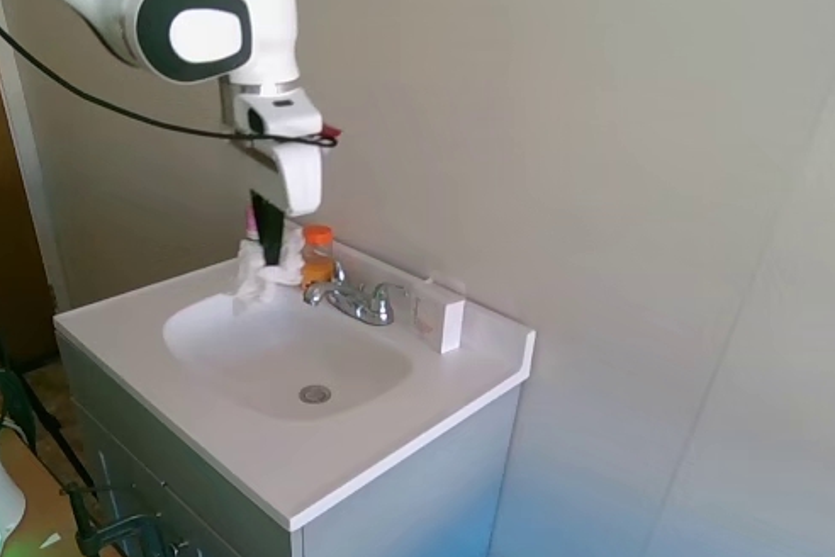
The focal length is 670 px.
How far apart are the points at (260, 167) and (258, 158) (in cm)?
0.9
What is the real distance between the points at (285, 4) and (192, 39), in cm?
11.2
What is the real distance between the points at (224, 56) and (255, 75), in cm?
5.2
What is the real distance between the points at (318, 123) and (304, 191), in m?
0.07
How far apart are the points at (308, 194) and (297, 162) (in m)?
0.04
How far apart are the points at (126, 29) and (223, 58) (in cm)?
9.4
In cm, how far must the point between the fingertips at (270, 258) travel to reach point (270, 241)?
3.1
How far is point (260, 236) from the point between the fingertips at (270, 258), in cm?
3.2
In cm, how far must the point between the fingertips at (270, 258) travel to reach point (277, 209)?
7.3
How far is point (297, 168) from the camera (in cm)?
69.7
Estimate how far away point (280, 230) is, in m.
0.82
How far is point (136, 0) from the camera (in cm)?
60.8
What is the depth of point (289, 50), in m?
0.69
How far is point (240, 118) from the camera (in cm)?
70.7
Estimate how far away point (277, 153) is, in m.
0.69
